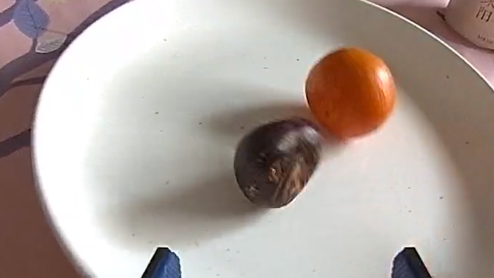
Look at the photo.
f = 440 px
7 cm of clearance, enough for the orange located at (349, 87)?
yes
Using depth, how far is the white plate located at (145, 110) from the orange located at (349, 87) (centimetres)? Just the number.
10.6
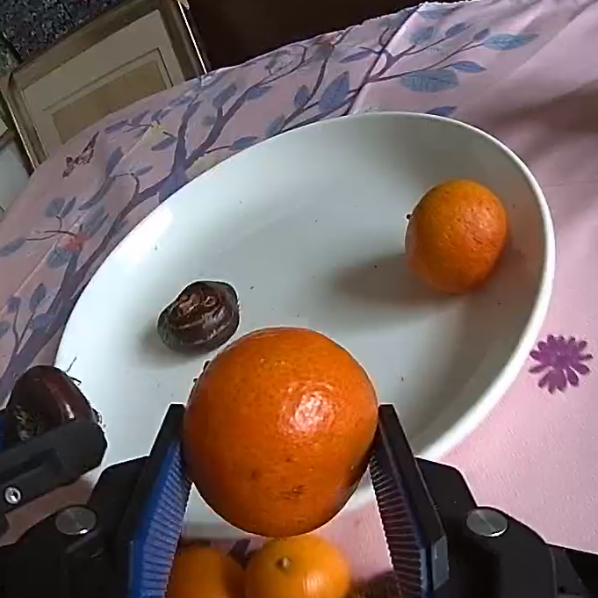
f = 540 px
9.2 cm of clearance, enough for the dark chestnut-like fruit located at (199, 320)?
yes
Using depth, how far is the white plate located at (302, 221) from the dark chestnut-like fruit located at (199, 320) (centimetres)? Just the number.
9.4
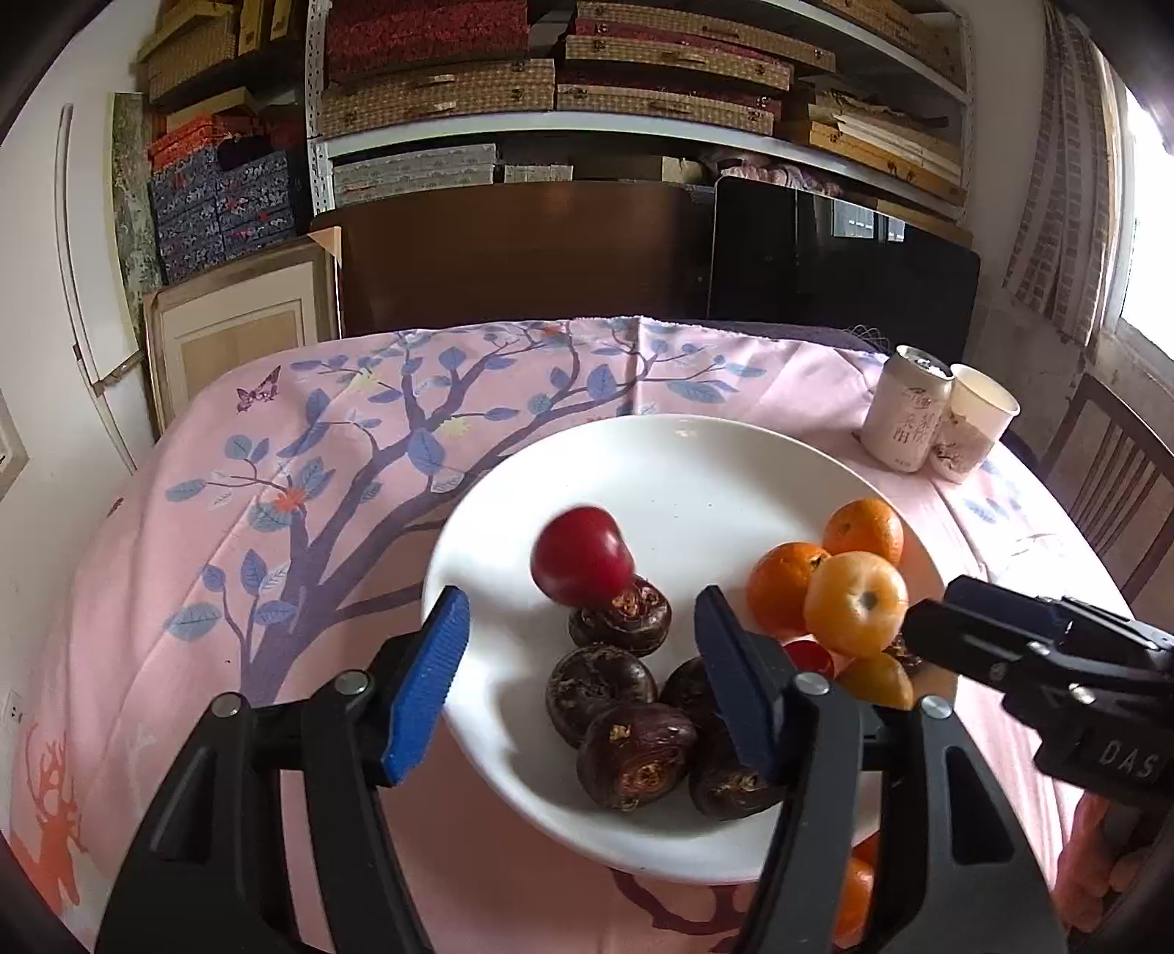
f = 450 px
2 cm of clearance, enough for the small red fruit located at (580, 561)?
no
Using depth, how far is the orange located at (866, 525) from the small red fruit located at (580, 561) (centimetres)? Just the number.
14.7
